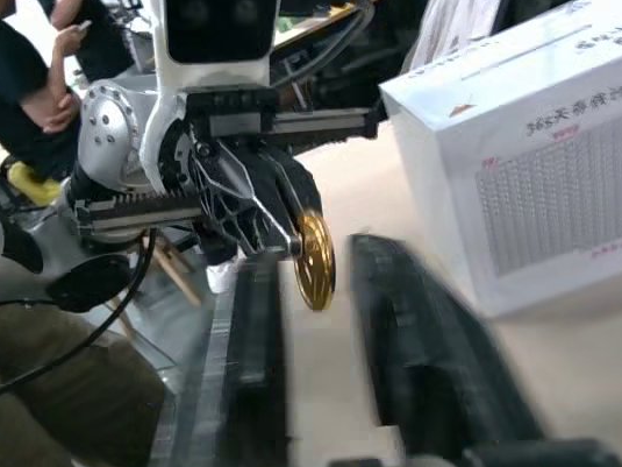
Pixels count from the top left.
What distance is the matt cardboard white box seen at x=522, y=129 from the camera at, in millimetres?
~249 millimetres
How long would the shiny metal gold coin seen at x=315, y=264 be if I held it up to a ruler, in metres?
~0.025 metres
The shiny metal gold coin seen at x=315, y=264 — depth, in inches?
~4.2 inches
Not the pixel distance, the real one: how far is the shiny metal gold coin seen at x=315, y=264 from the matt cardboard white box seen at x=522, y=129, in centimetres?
~20.3 centimetres
